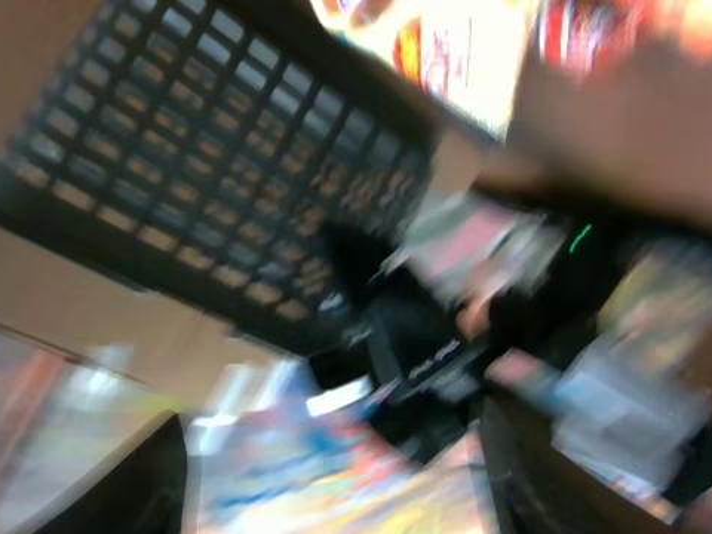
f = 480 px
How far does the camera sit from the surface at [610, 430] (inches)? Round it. 19 inches
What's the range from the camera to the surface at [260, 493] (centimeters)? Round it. 108 centimeters
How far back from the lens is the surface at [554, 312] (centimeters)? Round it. 43 centimeters
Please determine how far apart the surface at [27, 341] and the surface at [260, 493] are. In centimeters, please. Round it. 60 centimeters
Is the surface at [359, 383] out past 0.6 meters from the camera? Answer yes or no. no
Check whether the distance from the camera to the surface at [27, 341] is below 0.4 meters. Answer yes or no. no
